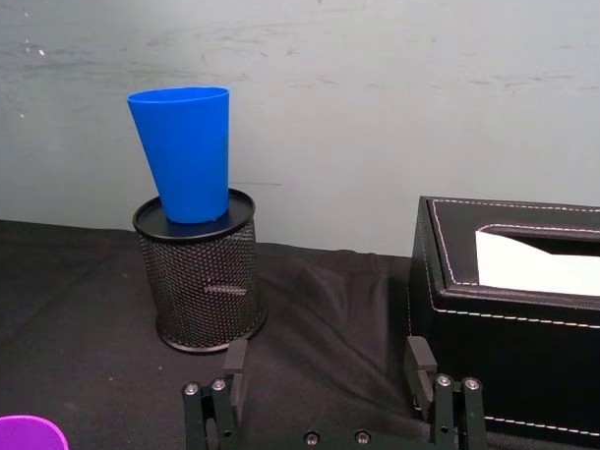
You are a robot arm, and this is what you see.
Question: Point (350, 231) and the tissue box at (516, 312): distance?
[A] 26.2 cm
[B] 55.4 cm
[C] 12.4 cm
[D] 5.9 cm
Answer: B

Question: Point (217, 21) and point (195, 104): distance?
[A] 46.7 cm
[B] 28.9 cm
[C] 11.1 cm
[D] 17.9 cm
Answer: A

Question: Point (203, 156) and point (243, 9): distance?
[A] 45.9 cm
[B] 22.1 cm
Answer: A

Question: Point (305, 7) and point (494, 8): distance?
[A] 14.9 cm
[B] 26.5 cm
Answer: B

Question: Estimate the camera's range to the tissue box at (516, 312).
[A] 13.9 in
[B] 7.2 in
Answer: B

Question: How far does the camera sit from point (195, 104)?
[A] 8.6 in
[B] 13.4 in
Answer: A

